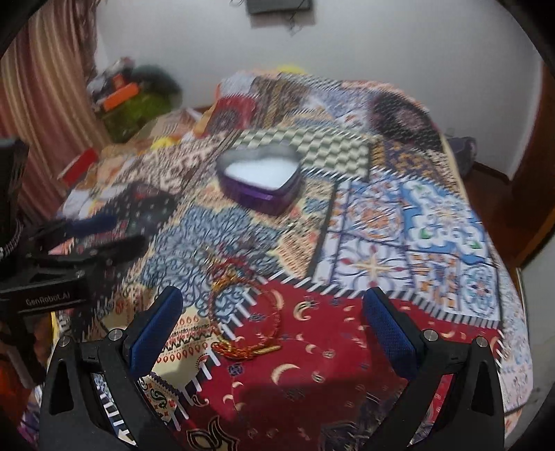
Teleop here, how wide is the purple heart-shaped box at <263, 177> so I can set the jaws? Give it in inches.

3.5 in

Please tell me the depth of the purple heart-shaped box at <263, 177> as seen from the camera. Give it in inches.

9.0 in

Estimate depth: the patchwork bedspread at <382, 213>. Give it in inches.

8.2 in

